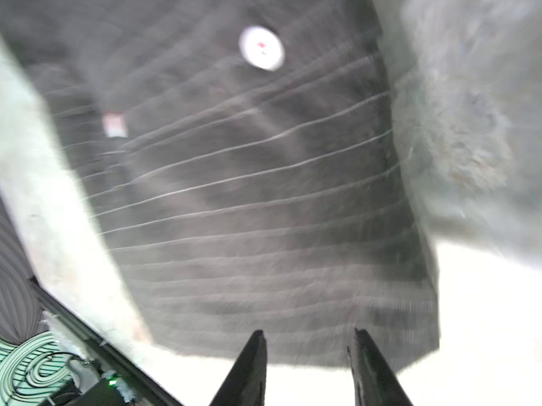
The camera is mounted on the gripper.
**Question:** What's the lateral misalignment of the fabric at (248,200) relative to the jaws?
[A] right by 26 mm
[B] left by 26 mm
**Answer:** B

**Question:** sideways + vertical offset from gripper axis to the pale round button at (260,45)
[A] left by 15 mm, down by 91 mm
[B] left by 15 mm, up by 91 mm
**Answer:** B

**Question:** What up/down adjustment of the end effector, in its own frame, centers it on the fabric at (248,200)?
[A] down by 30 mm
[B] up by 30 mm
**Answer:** B

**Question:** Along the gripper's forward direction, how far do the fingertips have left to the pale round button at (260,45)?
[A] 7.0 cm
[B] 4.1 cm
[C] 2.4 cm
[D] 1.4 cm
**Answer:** B

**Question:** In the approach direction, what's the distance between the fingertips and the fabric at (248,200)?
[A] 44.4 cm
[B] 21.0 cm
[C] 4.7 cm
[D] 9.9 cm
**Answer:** C

